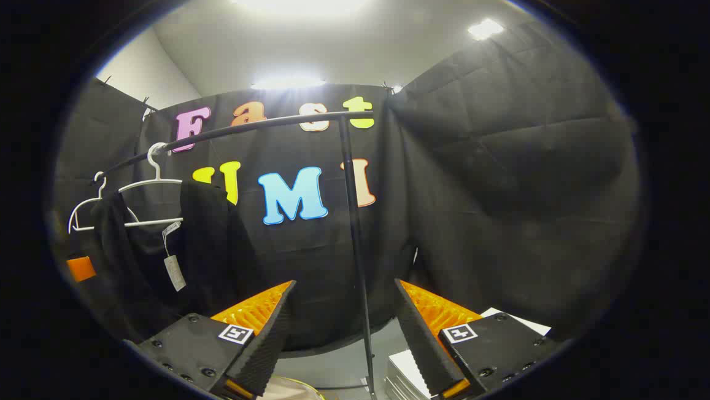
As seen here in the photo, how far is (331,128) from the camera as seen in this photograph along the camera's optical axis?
3.698 feet

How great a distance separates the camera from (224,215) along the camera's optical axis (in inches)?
13.98

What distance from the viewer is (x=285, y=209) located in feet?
3.241

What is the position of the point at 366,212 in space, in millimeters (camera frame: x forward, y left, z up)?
(1115, -67, -83)

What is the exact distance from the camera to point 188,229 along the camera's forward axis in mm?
301

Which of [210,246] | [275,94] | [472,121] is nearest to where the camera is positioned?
[210,246]

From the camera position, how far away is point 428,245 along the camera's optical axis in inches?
37.91

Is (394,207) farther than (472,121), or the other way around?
(394,207)

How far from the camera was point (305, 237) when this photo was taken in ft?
3.278

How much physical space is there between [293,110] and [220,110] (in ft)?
1.664

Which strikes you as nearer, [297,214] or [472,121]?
[472,121]

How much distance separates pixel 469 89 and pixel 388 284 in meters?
1.329

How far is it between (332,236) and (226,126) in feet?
3.286

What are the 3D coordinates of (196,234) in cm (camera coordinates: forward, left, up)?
(31.0, 33.6, -8.3)

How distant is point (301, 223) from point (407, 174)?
0.695 m

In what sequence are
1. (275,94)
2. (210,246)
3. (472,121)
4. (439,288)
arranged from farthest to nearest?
(275,94) > (439,288) > (472,121) > (210,246)

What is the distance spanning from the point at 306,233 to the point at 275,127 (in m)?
0.725

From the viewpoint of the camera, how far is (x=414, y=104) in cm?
101.4

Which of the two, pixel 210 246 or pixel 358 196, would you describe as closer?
pixel 210 246

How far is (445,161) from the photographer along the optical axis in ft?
2.825

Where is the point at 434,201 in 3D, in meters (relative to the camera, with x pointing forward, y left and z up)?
(0.938, -0.402, -0.007)

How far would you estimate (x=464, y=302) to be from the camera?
680 mm

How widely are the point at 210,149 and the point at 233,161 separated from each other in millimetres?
207
